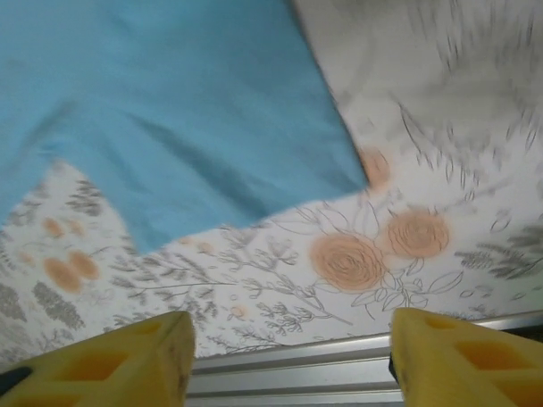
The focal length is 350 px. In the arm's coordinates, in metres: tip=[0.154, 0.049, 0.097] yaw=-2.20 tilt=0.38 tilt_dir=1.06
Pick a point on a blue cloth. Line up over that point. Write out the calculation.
Blue cloth: pixel (179, 89)
Where the gripper would land: (356, 191)
Gap right in the picture ~ -0.087 m
Gap up in the picture ~ 0.042 m
Picture right, in the arm's axes = (cos(yaw), sin(yaw)) = (cos(-2.20), sin(-2.20)) = (-0.589, -0.808)
Picture up, in the arm's axes = (-sin(yaw), cos(yaw)) = (0.808, -0.589)
Move = gap right * picture right + gap up * picture up = -0.087 * (-0.589, -0.808) + 0.042 * (0.808, -0.589) = (0.085, 0.046) m
New position = tip + move = (0.154, 0.049) + (0.085, 0.046) = (0.239, 0.095) m
Length of the move = sqrt(0.085**2 + 0.046**2) = 0.097 m
Lined up before moving (within 0.02 m)? 0.097 >= 0.02, so no
